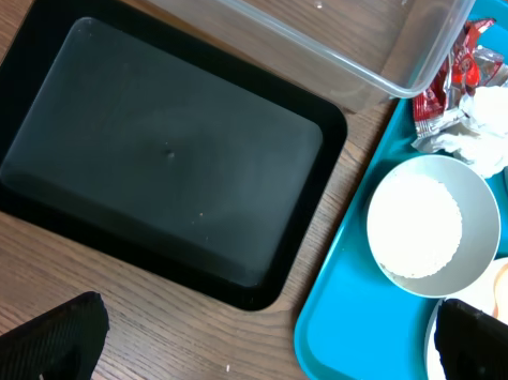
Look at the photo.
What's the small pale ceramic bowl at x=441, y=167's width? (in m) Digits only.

0.115

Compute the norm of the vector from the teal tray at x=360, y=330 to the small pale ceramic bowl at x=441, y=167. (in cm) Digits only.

16.8

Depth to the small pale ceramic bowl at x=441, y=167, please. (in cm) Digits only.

31.1

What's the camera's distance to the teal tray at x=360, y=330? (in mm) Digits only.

328

